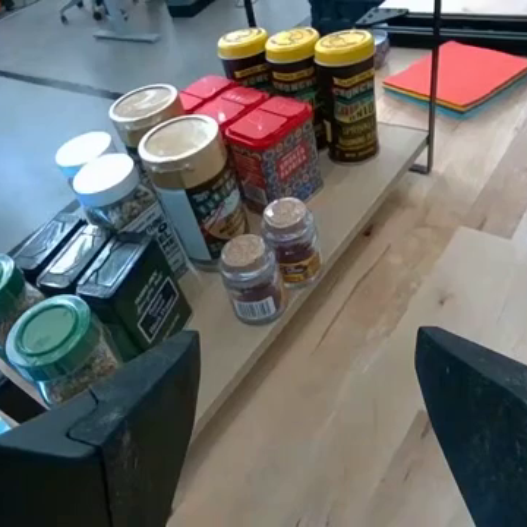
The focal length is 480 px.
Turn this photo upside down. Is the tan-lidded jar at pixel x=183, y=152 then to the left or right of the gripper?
right
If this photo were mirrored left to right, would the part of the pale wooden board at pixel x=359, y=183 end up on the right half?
no
